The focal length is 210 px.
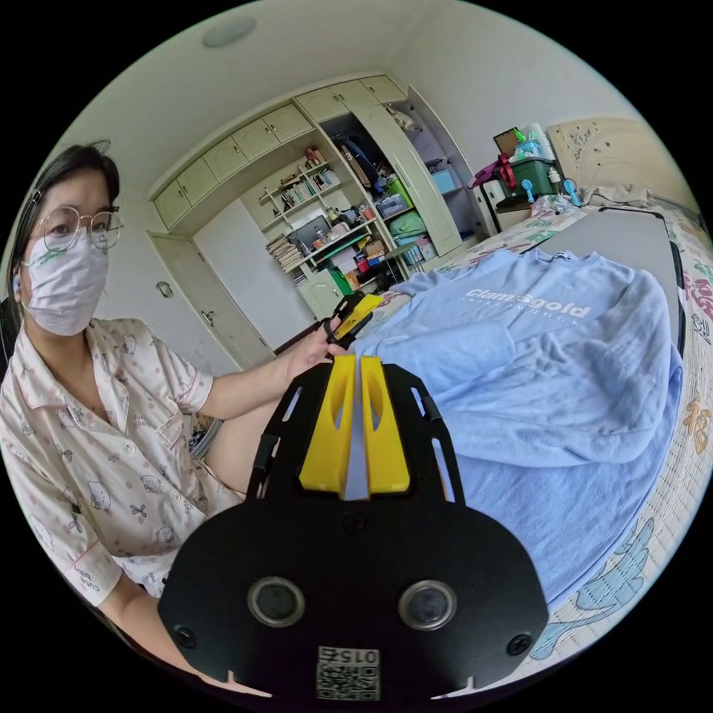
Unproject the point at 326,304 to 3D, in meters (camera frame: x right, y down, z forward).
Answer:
(-0.615, -1.165, 4.066)

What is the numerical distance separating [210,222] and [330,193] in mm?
2871

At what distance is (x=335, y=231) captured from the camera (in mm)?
3552

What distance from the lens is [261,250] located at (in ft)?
13.008

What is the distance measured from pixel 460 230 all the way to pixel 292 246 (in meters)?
3.673

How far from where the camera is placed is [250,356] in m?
4.206

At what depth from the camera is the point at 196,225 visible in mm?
3418

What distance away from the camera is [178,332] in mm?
2662

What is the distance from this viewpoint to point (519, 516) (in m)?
0.169

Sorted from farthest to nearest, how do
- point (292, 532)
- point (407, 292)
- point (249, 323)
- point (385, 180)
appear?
point (249, 323) → point (385, 180) → point (407, 292) → point (292, 532)

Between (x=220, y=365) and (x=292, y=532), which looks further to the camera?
(x=220, y=365)

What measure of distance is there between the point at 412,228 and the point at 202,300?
4.452m

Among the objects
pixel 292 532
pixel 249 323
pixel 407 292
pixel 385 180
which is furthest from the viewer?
pixel 249 323

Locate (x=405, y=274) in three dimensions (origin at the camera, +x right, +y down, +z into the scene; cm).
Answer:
(91.0, -166.5, 368.2)

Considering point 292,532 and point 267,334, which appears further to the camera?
point 267,334

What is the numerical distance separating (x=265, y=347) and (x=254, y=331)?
470 millimetres

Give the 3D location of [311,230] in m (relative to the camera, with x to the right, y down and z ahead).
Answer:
(-0.901, -2.613, 3.621)

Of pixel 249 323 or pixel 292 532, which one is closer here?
pixel 292 532

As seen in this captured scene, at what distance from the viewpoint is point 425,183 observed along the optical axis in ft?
10.056

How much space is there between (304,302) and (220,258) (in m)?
2.308

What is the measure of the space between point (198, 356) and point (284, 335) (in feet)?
7.200

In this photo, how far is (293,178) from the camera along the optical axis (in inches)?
127.16

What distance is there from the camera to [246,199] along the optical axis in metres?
3.449
